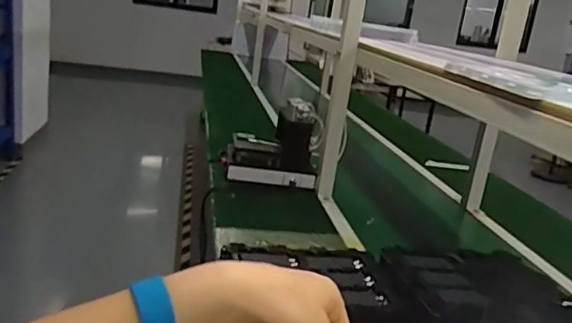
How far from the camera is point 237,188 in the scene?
1.47m

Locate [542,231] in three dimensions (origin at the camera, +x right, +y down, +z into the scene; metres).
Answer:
(0.671, 0.184, 1.455)

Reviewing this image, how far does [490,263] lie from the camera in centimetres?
98.3

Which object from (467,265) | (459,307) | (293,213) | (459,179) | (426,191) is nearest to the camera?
(459,307)

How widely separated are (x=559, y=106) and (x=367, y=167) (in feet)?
3.79

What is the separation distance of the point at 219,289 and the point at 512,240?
1332mm

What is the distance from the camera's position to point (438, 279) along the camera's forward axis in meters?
0.89

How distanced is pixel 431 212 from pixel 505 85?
2.826 feet

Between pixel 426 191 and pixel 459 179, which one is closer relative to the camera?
pixel 426 191

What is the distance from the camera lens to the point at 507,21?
145.1 centimetres

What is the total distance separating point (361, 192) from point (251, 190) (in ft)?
1.10

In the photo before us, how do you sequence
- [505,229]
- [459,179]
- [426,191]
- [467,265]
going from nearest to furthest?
1. [467,265]
2. [505,229]
3. [426,191]
4. [459,179]

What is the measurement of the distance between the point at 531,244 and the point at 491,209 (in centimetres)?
13.7

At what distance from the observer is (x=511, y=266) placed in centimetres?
97.1

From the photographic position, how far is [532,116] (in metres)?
0.70

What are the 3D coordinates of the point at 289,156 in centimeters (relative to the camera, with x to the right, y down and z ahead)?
(1.0, -1.6, 157.5)

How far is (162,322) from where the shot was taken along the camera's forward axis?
0.30 meters

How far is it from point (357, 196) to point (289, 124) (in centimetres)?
28.4

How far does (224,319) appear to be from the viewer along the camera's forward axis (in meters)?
0.32

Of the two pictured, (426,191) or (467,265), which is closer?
(467,265)

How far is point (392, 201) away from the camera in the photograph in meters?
1.58

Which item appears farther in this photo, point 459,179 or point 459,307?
point 459,179

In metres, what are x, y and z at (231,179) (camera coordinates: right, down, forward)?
(-0.148, 0.049, 1.500)
